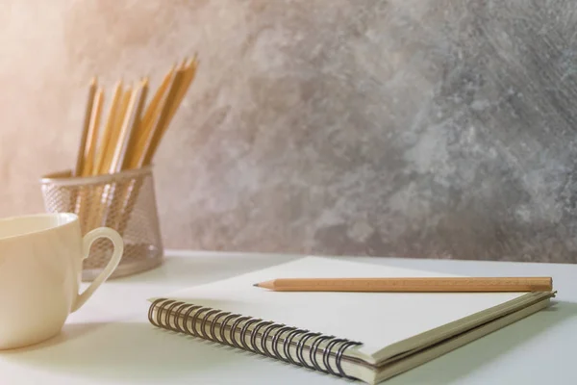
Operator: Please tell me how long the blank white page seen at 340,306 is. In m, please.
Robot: 0.198 m.
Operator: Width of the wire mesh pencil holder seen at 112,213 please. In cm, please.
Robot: 9.7 cm.
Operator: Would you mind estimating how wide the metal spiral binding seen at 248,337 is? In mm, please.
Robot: 17 mm.
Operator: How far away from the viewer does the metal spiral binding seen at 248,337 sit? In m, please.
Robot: 0.546 m.
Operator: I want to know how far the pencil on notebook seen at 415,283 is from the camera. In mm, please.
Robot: 585 mm.
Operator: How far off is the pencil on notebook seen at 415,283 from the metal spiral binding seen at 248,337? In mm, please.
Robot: 106 mm.
